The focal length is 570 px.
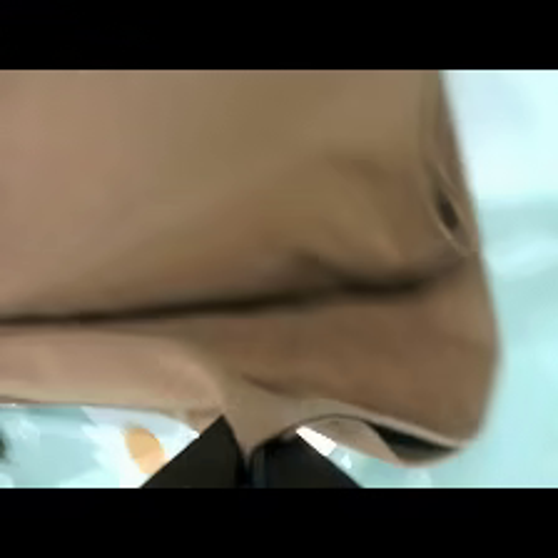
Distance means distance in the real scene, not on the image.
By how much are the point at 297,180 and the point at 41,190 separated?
0.165m

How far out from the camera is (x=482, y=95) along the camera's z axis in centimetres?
18.4

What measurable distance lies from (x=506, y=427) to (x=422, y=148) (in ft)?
0.375

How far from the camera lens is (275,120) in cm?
23.0

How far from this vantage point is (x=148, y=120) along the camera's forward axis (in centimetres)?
26.6

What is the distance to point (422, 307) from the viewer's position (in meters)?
0.230

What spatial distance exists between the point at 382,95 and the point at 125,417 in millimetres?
258

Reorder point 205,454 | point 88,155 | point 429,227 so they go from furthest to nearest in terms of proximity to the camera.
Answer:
point 88,155
point 429,227
point 205,454

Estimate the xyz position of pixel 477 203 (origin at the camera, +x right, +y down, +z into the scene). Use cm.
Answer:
(8.1, -3.7, 19.8)

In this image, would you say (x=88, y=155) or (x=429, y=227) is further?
(x=88, y=155)

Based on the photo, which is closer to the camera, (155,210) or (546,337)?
(546,337)

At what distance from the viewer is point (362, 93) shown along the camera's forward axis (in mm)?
205

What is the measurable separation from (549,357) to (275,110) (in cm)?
13.8

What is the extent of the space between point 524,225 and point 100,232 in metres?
0.211

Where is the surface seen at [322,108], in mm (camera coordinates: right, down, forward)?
(30, -76, 216)

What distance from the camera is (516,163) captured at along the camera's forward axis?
0.608 feet

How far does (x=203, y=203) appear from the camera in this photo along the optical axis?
26.7 centimetres

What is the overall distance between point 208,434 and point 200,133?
144 millimetres

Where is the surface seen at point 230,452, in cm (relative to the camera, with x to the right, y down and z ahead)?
(-0.3, 3.8, 15.3)

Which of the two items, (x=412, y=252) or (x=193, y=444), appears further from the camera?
(x=412, y=252)

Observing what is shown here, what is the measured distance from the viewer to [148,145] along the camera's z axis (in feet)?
0.891

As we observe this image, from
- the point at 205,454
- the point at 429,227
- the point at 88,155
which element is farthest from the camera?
the point at 88,155

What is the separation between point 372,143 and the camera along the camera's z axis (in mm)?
211
